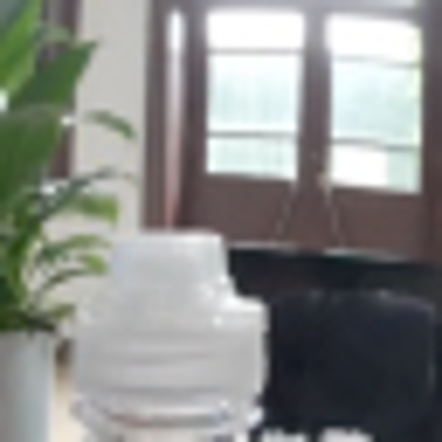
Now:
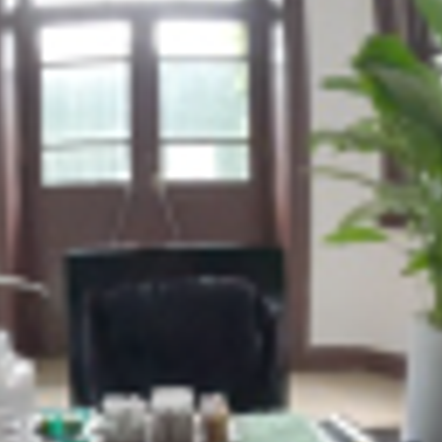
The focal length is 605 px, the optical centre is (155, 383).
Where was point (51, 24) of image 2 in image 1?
[220, 9]
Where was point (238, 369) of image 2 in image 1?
[410, 405]
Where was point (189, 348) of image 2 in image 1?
[358, 373]
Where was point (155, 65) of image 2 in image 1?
[327, 62]
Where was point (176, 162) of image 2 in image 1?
[343, 164]
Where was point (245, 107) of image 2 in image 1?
[417, 114]
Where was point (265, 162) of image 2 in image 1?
[435, 174]
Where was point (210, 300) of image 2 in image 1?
[385, 320]
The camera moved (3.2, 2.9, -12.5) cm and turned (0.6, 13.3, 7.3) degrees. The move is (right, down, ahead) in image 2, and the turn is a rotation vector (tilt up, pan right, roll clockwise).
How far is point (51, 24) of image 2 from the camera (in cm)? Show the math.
Match in image 1: (220, 9)
Lens distortion: too large to triangulate
Depth ≈ 323.3 cm
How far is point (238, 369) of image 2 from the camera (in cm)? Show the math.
Match in image 1: (410, 405)
Lens distortion: too large to triangulate
Depth ≈ 108.5 cm
